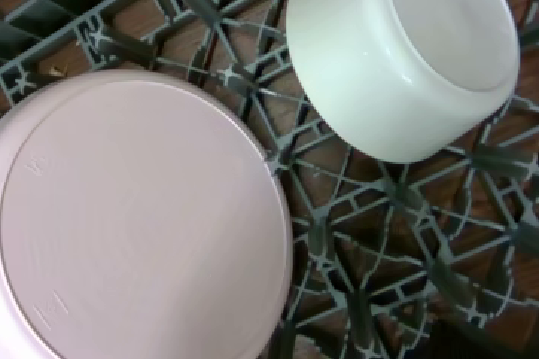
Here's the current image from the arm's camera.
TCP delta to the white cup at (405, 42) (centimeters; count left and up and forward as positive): -8.1, +3.3, +12.9
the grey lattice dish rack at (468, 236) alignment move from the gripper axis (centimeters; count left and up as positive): -16.2, -9.6
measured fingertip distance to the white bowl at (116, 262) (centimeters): 13.6
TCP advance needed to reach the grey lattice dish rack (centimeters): 18.4
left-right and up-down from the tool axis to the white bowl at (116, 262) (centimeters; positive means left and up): +4.2, -6.5
